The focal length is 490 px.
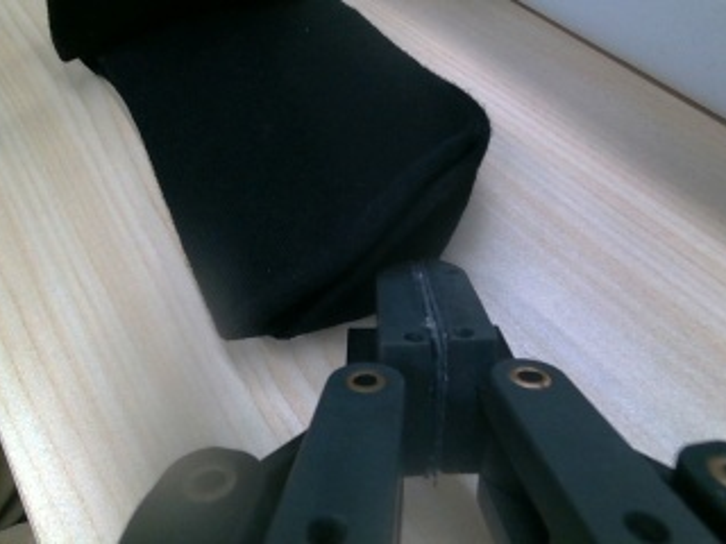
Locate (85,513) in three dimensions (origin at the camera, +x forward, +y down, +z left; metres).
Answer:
(0.103, 0.050, 0.058)

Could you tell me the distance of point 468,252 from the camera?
0.122m

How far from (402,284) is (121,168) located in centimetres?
11.2

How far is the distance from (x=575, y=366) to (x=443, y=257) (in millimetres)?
39

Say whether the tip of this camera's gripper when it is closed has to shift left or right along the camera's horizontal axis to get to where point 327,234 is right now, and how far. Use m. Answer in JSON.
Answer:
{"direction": "left", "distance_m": 0.018}

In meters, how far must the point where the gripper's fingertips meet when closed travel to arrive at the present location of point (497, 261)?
0.024

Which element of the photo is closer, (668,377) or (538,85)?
(668,377)

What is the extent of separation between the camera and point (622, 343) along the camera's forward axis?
106 mm

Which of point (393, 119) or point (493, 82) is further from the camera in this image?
point (493, 82)

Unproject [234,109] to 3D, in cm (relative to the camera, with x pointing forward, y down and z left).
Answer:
(13.5, -4.4, 3.5)

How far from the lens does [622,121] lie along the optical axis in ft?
0.440

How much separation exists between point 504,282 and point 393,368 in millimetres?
60

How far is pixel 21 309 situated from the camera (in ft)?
0.431

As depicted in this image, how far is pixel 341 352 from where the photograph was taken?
4.42 inches

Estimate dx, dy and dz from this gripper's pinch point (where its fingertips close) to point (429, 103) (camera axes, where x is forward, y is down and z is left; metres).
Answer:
(0.003, -0.046, -0.005)

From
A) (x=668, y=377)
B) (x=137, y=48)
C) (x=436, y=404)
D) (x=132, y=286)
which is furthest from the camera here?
(x=137, y=48)

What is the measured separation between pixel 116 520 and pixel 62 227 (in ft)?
0.278

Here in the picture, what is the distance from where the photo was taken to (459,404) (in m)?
0.068

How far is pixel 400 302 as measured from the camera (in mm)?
78

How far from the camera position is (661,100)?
0.135 m

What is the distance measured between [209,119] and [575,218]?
0.329 ft

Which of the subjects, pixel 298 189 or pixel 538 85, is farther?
pixel 538 85

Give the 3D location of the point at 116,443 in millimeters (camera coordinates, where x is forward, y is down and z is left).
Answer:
(110, 38, 54)

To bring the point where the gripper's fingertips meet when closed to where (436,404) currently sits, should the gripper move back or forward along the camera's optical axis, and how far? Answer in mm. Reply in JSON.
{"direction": "back", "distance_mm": 44}

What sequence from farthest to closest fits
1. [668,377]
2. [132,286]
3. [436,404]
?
1. [132,286]
2. [668,377]
3. [436,404]

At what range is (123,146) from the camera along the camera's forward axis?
15.7 cm

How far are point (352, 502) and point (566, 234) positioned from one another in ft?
0.311
